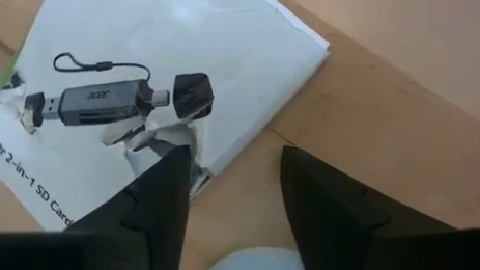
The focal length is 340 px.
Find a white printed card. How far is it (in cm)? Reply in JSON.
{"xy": [160, 77], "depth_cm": 10.2}
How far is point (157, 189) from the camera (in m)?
0.074
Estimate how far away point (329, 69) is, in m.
0.100
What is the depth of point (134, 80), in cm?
10.5
